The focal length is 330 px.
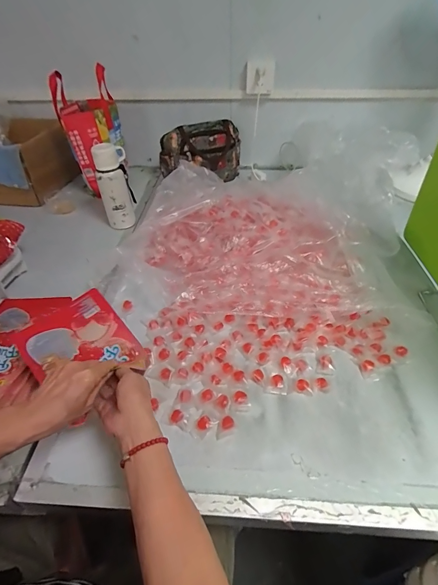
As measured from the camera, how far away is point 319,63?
1.408 metres

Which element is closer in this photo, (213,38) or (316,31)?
(213,38)

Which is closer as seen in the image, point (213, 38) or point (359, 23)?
point (213, 38)

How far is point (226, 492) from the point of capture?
46.1 cm

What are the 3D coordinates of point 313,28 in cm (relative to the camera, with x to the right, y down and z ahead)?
(35.6, -98.7, 124.9)

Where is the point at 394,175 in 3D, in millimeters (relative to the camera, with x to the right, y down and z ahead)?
(596, -397, 1131)

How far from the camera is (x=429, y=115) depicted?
1074 mm

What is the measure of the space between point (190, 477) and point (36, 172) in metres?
1.005

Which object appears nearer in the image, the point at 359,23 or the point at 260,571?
the point at 260,571

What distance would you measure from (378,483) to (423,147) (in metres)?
1.088

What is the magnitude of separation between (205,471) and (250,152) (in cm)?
108.2

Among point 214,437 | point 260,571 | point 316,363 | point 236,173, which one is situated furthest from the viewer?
point 236,173

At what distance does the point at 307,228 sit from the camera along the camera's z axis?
2.734 ft

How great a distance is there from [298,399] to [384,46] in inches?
60.67

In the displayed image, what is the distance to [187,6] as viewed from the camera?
851mm

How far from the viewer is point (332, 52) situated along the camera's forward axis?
1379 millimetres

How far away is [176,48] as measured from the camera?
994 millimetres

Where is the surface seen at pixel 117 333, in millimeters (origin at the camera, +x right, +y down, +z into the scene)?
(-172, 69, 566)

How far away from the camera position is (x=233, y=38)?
118.0 cm

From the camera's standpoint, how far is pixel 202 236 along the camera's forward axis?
31.96 inches

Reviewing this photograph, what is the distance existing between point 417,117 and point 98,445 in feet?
4.230

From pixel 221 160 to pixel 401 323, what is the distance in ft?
2.553

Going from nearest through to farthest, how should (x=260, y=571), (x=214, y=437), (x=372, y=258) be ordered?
(x=214, y=437) → (x=372, y=258) → (x=260, y=571)
